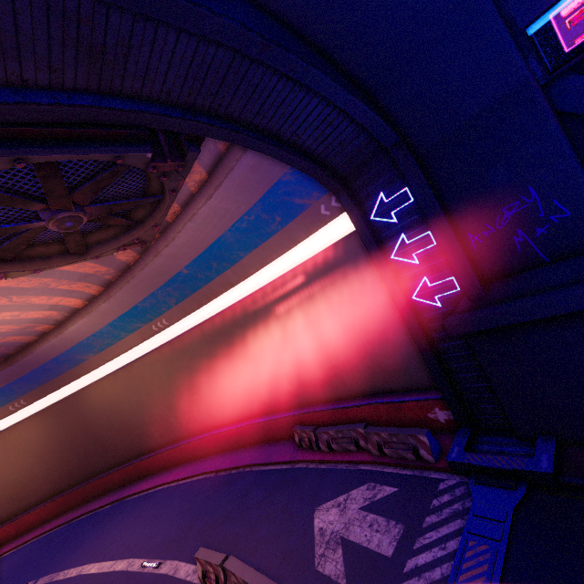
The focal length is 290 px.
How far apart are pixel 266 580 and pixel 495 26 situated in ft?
43.2

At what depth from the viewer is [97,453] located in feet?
71.8

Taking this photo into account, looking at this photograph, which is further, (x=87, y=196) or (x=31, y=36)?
(x=87, y=196)

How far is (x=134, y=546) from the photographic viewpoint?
1317 cm

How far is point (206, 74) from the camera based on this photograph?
19.0 ft

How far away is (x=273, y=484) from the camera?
40.6 feet

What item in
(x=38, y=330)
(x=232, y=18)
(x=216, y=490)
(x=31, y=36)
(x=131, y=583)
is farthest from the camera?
(x=38, y=330)

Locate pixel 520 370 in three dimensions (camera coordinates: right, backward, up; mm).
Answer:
(5941, -7590, -2052)

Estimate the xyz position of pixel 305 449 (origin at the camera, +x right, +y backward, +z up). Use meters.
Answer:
(0.61, -13.55, -7.30)

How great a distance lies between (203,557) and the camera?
8953mm

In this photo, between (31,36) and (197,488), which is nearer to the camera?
(31,36)

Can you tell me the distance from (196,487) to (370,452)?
10.2m

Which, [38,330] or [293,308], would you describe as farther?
[38,330]

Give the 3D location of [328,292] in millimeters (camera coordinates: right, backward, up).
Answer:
(1535, -12125, -19)

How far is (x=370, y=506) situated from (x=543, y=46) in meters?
12.6

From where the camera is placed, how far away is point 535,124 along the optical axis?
6.18 m

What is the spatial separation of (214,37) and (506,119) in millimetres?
6248

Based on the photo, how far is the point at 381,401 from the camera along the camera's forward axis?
11.5m

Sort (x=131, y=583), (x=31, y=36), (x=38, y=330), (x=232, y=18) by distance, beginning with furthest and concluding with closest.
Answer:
(x=38, y=330)
(x=131, y=583)
(x=232, y=18)
(x=31, y=36)

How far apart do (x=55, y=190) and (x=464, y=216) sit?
968 cm

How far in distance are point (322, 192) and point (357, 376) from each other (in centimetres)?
771

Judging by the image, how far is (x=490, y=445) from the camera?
8.53 m

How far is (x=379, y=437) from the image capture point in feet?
34.3
